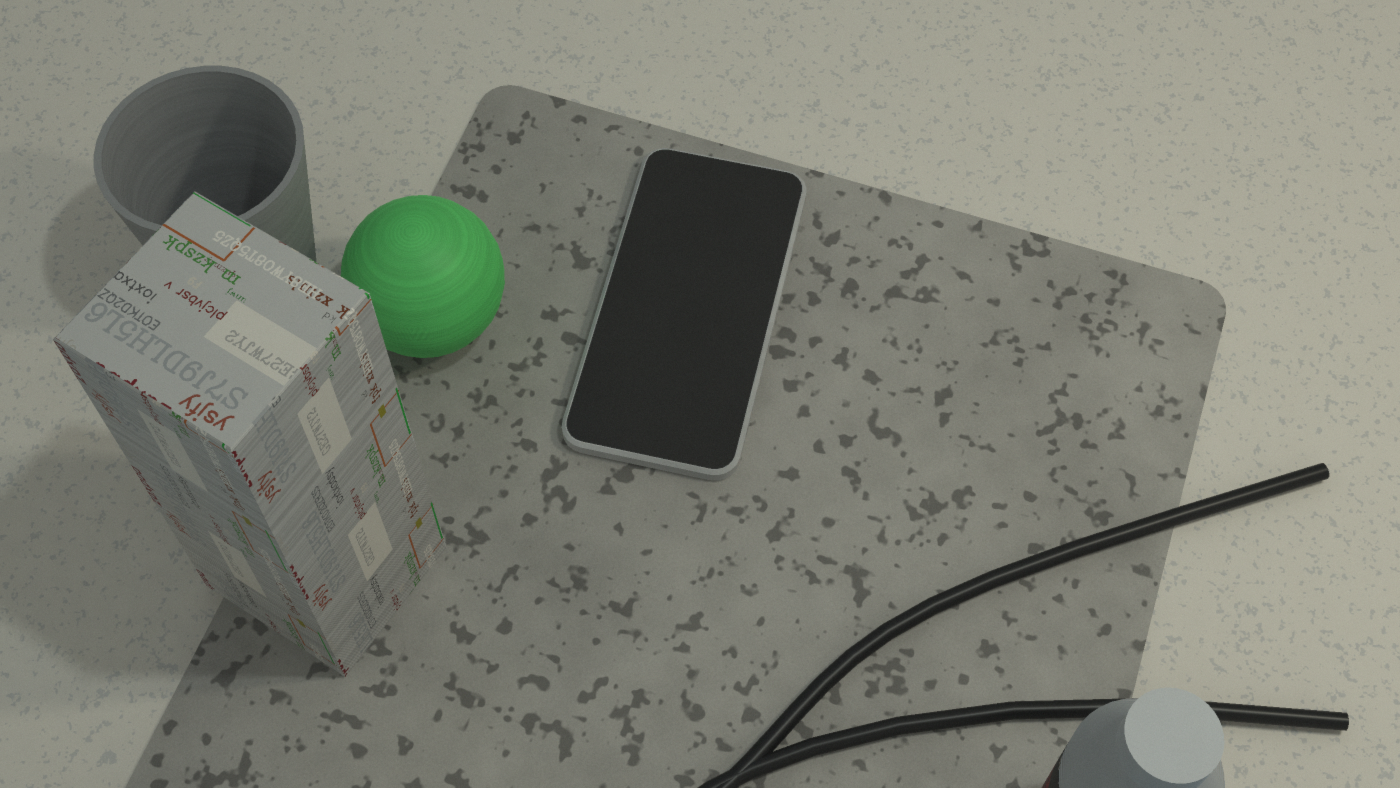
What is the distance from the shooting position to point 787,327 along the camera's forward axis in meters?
0.758

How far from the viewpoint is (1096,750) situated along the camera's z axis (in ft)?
1.840

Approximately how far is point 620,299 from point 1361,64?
36.8cm

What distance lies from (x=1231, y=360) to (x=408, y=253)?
0.346 m

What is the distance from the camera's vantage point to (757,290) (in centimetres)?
75.8

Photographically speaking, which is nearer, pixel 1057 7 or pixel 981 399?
pixel 981 399

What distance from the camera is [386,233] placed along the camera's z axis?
70.3cm

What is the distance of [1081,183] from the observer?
0.796 meters

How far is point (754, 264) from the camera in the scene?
30.08 inches

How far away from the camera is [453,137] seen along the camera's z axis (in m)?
0.808

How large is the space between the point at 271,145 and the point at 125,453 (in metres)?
0.184

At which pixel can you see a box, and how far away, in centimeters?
(263, 426), 52.4 centimeters

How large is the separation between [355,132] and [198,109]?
0.099 metres

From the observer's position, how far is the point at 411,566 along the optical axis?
685 mm

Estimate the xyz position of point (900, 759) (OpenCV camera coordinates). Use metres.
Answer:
(0.075, 0.137, 0.667)

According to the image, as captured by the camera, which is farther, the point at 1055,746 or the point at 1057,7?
the point at 1057,7

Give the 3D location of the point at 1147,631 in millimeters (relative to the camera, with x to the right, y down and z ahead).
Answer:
(174, 92, 692)

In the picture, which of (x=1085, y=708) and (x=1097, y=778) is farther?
(x=1085, y=708)
